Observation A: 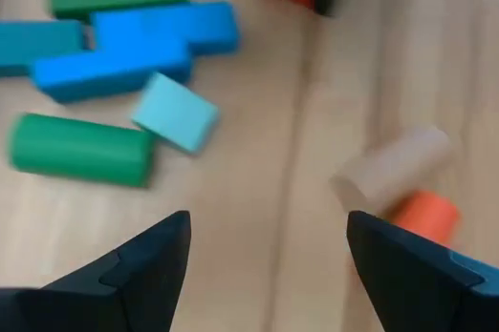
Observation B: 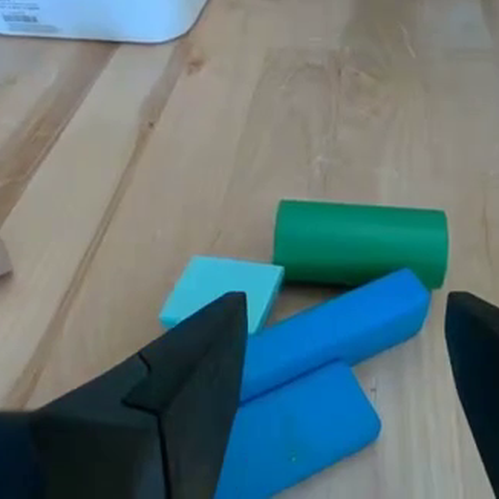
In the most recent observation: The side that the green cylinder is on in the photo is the right.
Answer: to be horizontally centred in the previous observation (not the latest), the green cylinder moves right.
